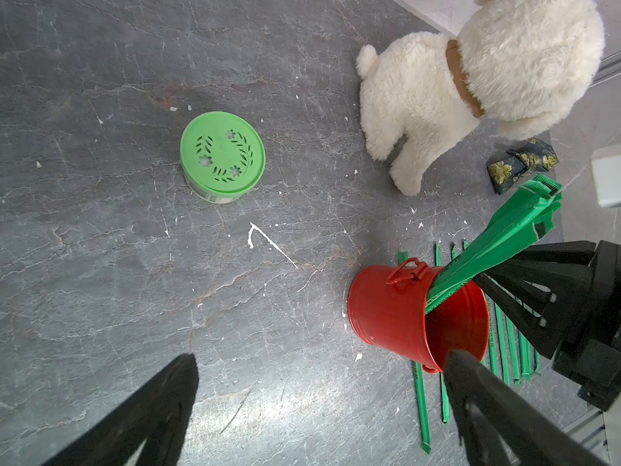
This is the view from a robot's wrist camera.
How far away along the pointing direction is the red can seen at x=385, y=311 from the gripper fingertips? -> 128 mm.
How should I move, left or right, to get my gripper in line with the red can seen at x=385, y=311? -> Right.
